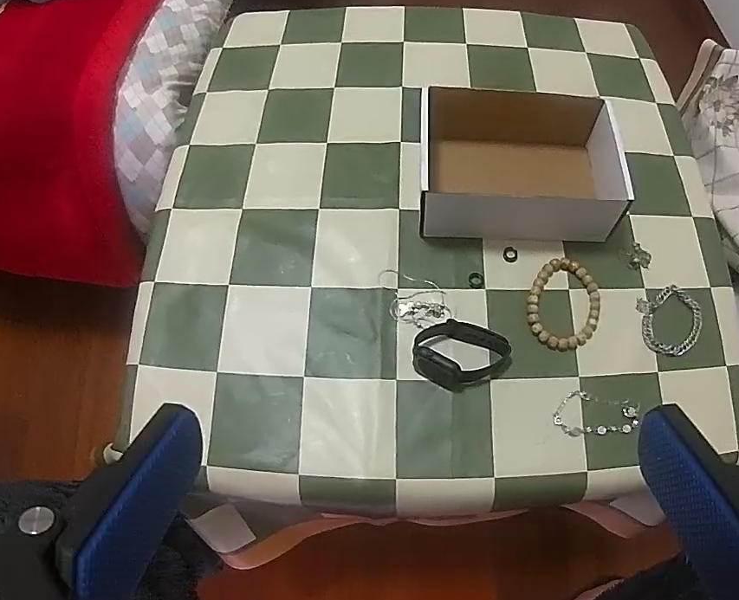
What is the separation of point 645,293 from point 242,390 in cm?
36.5

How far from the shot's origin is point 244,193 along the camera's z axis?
1.649ft

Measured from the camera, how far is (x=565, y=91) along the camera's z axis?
53.7 cm

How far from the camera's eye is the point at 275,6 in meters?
1.284

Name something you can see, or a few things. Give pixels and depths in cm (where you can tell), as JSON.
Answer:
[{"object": "wooden bead bracelet", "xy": [566, 303]}, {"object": "open white cardboard box", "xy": [522, 215], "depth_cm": 42.9}, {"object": "silver chain bracelet", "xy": [671, 320]}, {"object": "thin silver bracelet", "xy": [598, 414]}, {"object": "black band", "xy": [462, 353]}]

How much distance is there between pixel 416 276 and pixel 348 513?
210mm

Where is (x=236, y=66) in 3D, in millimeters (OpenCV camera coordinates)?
(-164, -274, 577)

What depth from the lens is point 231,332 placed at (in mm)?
448

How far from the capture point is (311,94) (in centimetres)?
55.0

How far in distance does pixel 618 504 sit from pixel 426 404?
25.9 centimetres

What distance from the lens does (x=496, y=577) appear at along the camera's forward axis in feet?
2.402

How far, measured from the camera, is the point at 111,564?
7.3 cm

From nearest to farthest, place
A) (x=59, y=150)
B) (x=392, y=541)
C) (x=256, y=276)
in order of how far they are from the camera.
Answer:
(x=256, y=276) < (x=59, y=150) < (x=392, y=541)

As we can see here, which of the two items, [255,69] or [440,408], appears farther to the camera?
[255,69]

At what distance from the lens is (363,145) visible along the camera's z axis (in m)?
0.518

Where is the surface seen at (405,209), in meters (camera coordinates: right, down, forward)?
(0.033, -0.084, 0.486)

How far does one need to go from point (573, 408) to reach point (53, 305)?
0.990 metres

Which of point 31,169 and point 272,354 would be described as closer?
point 272,354
